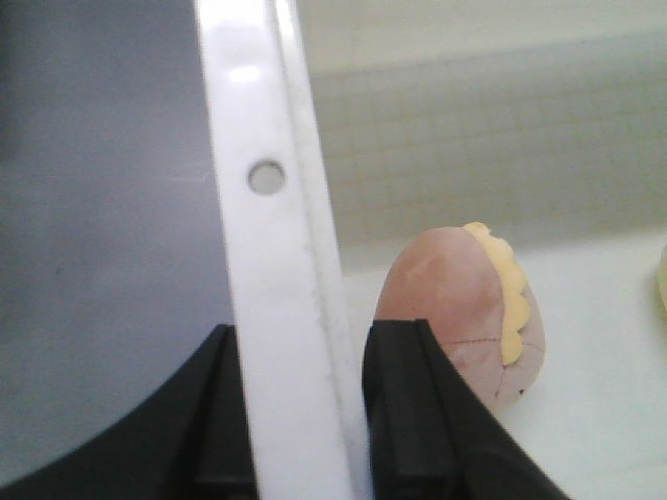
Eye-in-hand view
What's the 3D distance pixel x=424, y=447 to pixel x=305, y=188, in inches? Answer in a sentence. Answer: The segment joining pixel x=424, y=447 and pixel x=305, y=188 has a length of 1.6 inches.
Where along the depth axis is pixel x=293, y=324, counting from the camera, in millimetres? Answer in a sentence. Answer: Pixel x=293, y=324 has a depth from the camera of 74 millimetres.
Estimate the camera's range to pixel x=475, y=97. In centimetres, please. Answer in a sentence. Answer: Seen from the camera, pixel x=475, y=97 lies at a depth of 33.3 centimetres.
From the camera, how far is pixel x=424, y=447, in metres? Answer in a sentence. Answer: The camera sees pixel x=424, y=447 at a depth of 0.072 metres.
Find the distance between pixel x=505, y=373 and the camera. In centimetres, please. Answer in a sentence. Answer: Relative to the camera, pixel x=505, y=373 sits at a depth of 22.1 centimetres.
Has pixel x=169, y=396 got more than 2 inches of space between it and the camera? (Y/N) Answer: Y
